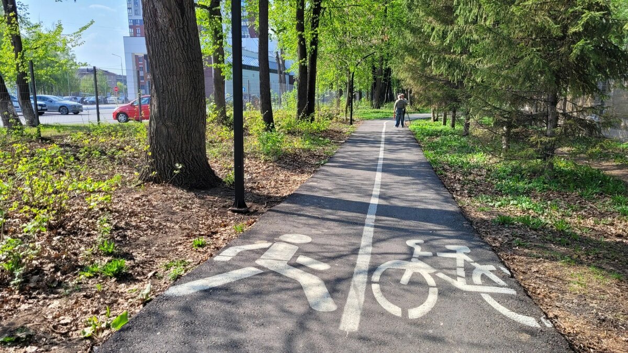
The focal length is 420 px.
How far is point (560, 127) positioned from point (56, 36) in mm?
18030

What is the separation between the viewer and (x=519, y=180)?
9898mm

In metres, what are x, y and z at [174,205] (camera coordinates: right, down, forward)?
(-2.34, 0.49, 7.01)

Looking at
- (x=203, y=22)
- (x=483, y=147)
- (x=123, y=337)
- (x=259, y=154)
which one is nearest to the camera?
(x=123, y=337)

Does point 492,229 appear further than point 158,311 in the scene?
Yes

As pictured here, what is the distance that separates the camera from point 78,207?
249 inches

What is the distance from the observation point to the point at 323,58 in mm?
32719

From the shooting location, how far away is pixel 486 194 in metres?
9.00

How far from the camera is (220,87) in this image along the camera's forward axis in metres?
20.1

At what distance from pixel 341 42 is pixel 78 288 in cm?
2609

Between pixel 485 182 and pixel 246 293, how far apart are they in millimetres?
7744

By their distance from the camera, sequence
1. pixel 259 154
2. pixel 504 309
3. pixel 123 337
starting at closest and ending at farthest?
pixel 123 337 < pixel 504 309 < pixel 259 154

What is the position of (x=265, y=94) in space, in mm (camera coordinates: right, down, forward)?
(-1838, -3086, 15695)

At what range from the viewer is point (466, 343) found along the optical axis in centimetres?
332

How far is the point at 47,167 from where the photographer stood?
24.6 feet

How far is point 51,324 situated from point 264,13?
43.6 ft

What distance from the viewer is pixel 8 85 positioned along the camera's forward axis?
17328 mm

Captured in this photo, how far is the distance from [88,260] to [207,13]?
17250mm

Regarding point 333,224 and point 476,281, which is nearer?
point 476,281

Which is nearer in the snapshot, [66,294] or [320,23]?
[66,294]

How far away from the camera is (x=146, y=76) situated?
42.9 m

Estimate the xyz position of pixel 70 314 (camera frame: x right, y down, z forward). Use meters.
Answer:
(-2.15, 1.21, 3.68)

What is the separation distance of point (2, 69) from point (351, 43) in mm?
20966
